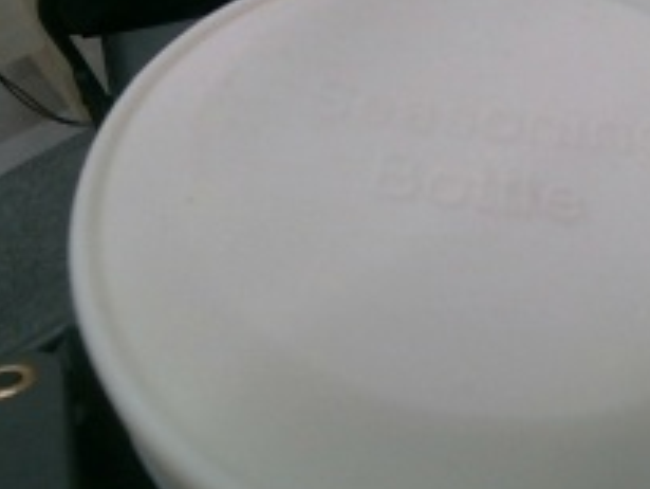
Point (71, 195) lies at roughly 156.7 cm from the camera.
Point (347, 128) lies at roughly 8.5 cm from the camera.
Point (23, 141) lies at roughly 168.8 cm from the camera.
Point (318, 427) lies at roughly 6.4 cm from the camera.
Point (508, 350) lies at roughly 6.8 cm from the camera.
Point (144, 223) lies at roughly 7.9 cm from the camera.
